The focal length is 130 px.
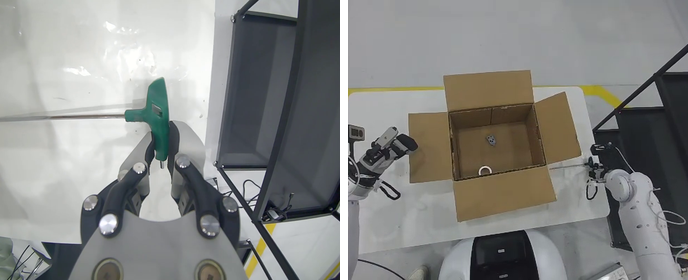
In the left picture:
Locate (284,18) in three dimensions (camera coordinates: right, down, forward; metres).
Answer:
(0.525, -0.548, 0.524)

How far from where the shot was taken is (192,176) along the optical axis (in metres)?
0.077

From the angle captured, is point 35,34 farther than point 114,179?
No

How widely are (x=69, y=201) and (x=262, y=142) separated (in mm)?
894

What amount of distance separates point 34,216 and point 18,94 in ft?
0.595

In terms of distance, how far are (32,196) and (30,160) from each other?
61 millimetres

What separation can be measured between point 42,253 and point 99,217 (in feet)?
2.996

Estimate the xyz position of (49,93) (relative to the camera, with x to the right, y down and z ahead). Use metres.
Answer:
(-0.118, -0.045, 0.118)

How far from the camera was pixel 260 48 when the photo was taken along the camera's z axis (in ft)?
1.925

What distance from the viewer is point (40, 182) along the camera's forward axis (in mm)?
158

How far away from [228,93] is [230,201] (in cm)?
70.4

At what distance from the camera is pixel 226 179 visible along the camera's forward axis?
71.8 centimetres

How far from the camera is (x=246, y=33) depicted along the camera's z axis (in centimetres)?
56.3

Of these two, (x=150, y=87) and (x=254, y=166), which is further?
(x=254, y=166)

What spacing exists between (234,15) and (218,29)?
0.092 m

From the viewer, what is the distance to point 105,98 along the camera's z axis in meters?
0.124

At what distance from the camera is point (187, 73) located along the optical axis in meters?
0.120

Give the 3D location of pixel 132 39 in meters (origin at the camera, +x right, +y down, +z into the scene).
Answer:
(-0.033, -0.087, 0.106)

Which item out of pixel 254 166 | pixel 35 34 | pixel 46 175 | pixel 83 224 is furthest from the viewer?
pixel 254 166

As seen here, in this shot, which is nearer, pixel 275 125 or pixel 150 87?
pixel 150 87

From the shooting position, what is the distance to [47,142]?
137 millimetres

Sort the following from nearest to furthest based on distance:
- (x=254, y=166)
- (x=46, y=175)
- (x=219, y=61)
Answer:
1. (x=46, y=175)
2. (x=219, y=61)
3. (x=254, y=166)

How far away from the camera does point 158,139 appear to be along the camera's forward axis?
11.8 centimetres
